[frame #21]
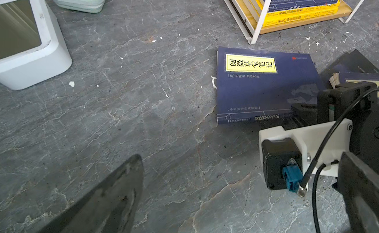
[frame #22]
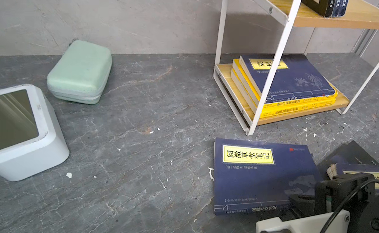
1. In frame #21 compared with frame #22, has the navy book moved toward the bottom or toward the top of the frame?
Toward the top.
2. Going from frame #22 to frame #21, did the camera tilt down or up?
Down.
